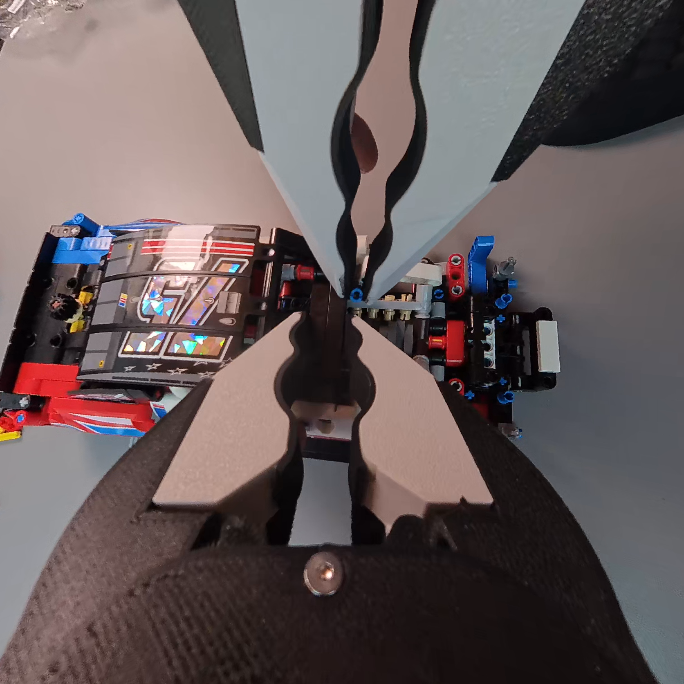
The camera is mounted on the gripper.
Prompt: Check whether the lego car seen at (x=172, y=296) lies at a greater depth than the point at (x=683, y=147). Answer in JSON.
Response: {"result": false}

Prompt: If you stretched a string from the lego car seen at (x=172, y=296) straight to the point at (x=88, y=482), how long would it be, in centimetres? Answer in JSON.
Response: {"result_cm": 14.4}

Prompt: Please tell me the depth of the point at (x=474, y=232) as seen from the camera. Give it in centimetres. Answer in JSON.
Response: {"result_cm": 20.4}

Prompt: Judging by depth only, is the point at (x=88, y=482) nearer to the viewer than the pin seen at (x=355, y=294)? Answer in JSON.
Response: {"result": false}

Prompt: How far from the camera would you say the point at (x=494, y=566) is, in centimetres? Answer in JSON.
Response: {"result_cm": 5.5}

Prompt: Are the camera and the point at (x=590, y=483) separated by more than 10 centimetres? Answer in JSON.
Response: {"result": true}

